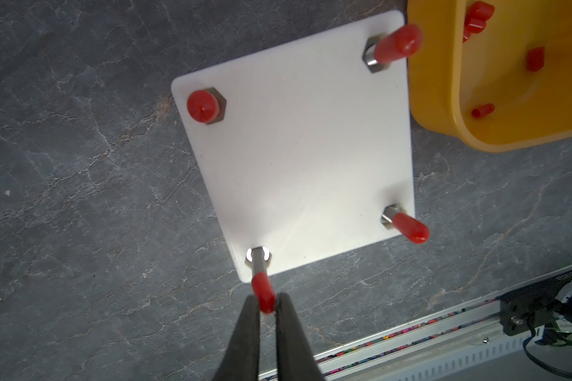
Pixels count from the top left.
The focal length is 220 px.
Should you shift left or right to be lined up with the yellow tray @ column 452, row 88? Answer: Right.
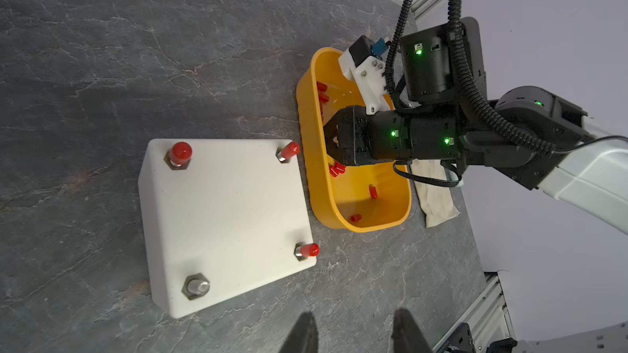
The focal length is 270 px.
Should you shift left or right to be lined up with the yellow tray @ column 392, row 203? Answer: Right.
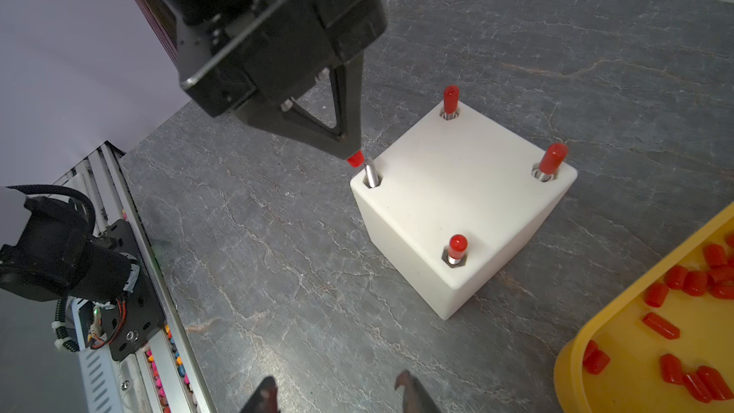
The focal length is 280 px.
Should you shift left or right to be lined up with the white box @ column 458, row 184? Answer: Right.
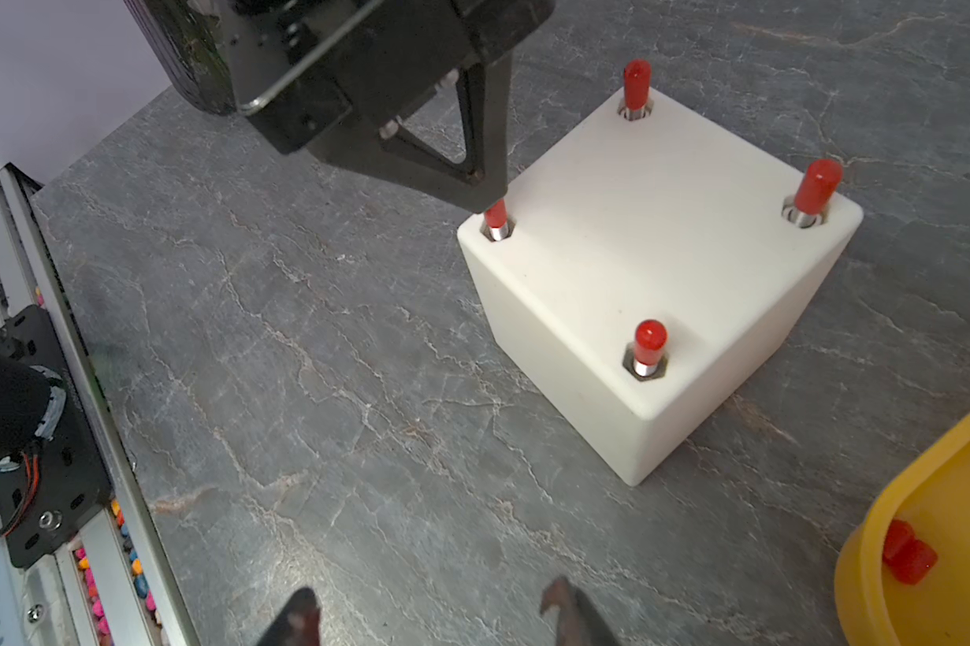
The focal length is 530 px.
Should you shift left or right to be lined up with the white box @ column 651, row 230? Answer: Right.
